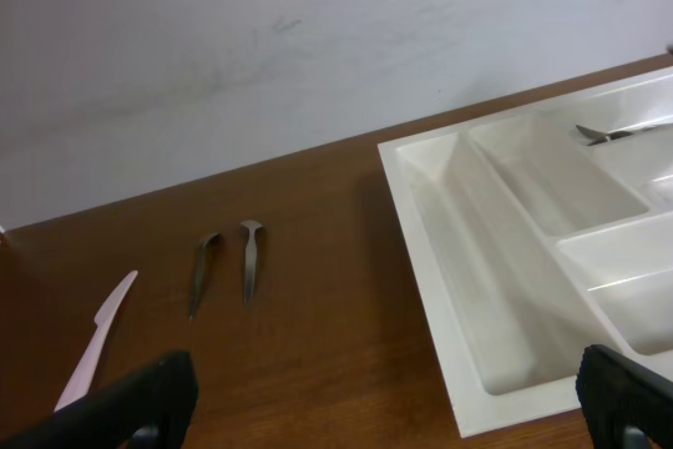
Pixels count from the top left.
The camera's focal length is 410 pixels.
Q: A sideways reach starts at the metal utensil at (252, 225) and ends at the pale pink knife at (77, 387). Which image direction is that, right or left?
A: left
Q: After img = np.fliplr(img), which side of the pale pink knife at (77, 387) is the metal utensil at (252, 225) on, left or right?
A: left
